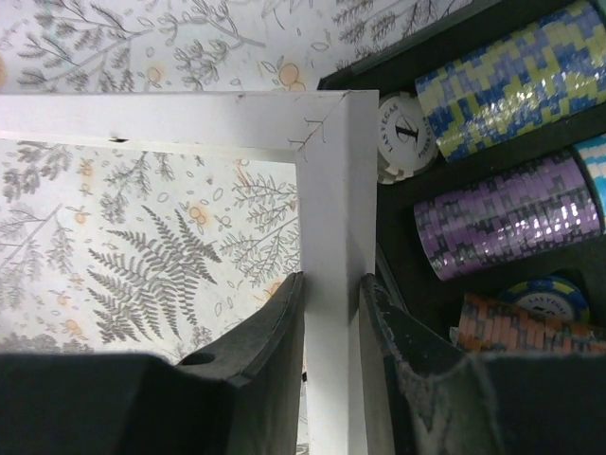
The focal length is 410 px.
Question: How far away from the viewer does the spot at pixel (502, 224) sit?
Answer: 0.162 metres

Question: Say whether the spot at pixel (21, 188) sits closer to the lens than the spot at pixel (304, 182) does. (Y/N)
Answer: N

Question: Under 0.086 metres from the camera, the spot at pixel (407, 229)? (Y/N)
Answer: N

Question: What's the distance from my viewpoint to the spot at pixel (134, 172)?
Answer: 0.303 metres

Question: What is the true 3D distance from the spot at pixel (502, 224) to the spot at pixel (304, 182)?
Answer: 0.087 metres

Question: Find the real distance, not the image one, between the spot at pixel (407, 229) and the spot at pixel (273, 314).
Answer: 0.110 metres

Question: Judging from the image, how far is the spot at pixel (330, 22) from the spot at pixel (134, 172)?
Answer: 0.172 metres

